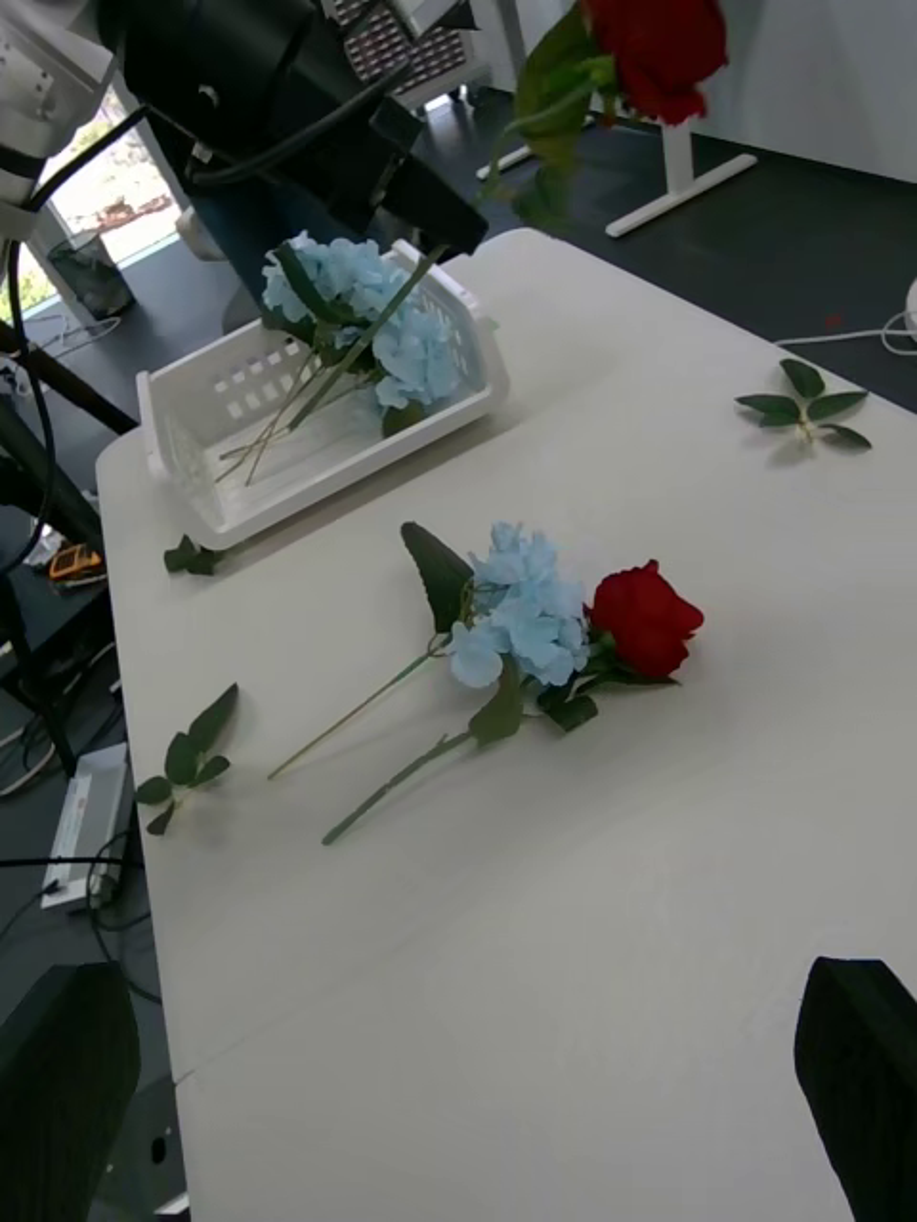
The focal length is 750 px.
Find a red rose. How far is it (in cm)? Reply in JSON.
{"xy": [648, 625], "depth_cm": 51.0}
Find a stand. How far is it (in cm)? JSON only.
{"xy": [679, 159], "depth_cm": 248.7}
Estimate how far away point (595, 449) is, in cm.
72.7
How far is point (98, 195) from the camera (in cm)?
385.7
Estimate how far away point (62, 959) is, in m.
1.418
